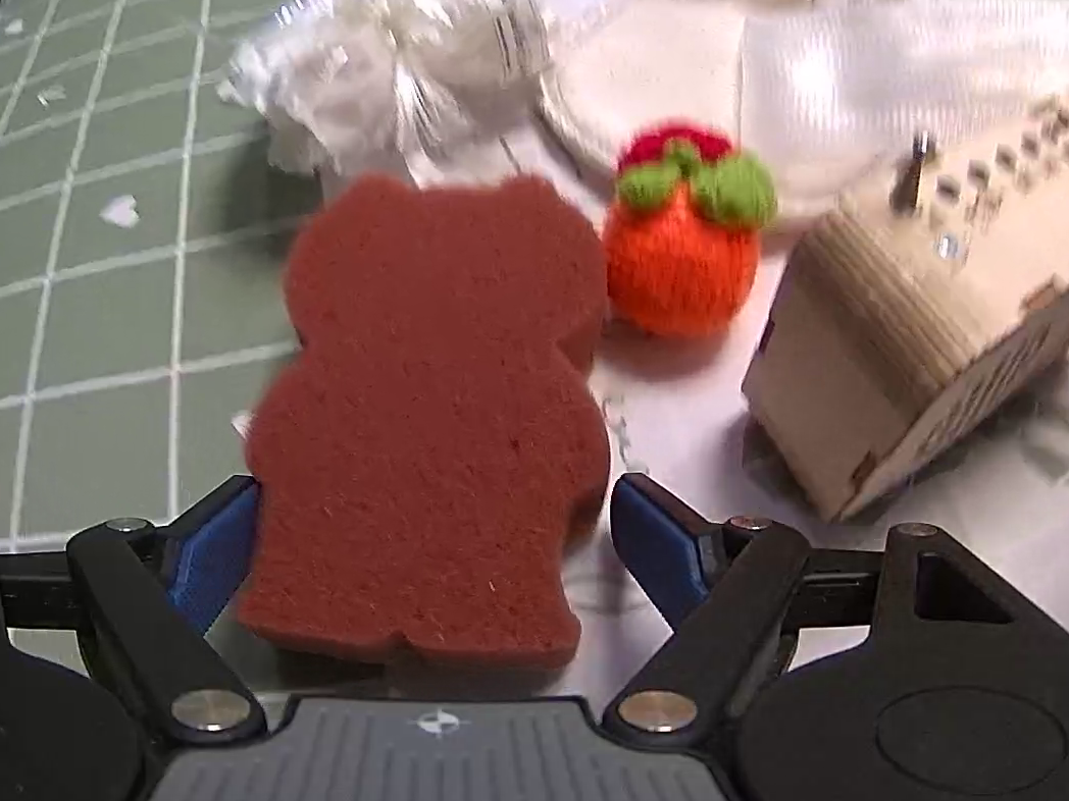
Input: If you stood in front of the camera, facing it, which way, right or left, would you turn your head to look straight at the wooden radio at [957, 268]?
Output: Left
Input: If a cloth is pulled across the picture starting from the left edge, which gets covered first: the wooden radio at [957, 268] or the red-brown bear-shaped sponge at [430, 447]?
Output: The red-brown bear-shaped sponge
